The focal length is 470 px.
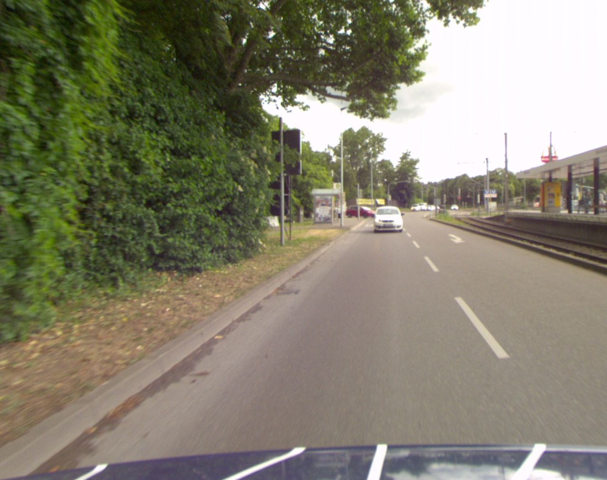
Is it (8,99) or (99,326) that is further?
(99,326)

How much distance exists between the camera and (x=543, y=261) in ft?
38.6

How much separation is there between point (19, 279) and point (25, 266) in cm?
13

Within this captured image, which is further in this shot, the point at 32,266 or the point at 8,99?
the point at 32,266

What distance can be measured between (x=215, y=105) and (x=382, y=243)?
9207mm

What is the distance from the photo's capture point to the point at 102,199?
7142 millimetres

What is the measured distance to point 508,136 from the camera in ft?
112

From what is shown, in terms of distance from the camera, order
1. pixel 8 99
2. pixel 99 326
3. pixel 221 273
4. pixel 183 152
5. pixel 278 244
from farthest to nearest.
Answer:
pixel 278 244 → pixel 221 273 → pixel 183 152 → pixel 99 326 → pixel 8 99

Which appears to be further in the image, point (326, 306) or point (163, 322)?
point (326, 306)

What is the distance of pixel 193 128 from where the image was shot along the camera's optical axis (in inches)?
379

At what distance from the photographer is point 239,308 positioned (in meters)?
7.59

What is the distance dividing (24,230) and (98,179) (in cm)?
278

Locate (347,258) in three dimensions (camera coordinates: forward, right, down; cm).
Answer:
(1495, 155, 56)

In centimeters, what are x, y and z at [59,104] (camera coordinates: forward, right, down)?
(470, -217, -126)

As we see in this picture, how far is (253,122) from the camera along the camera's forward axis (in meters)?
13.3

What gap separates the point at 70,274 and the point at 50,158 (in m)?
2.56

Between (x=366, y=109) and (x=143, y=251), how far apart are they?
43.7ft

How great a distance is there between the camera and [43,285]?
188 inches

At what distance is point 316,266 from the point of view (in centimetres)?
1332

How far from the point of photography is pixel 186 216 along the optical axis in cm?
925

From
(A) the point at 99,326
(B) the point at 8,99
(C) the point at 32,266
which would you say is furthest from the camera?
(A) the point at 99,326

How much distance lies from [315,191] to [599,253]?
29646 millimetres

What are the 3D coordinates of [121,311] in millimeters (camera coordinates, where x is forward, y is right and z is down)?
(7220, -2450, 975)
